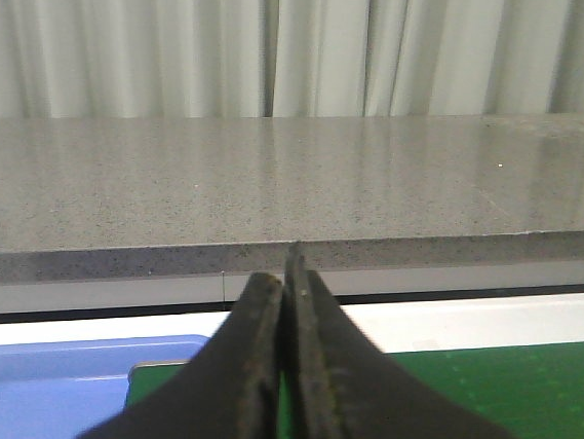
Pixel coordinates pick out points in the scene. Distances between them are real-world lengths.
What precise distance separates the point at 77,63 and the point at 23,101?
16.4cm

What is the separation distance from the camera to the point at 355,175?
804mm

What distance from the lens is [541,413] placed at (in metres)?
0.400

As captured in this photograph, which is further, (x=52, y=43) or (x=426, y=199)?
(x=52, y=43)

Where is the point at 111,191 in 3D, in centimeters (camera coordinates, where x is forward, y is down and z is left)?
(73.5, -4.1, 26.5)

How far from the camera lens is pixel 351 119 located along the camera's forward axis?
1151 mm

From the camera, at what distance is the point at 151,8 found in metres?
1.054

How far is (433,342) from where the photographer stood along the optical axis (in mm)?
584

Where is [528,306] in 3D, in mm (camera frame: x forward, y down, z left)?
(647, 108, -295)

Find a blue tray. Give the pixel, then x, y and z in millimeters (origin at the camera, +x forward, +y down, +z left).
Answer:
(15, 395), at (505, 172, 271)

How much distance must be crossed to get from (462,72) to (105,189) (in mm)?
860

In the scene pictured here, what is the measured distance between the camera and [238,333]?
9.0 centimetres

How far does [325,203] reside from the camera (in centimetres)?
70.6

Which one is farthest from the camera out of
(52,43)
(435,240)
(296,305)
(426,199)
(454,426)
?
(52,43)

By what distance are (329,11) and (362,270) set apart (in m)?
0.670

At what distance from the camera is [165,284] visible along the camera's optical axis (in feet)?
2.013

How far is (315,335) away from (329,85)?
1109mm

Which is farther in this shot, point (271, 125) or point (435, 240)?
point (271, 125)
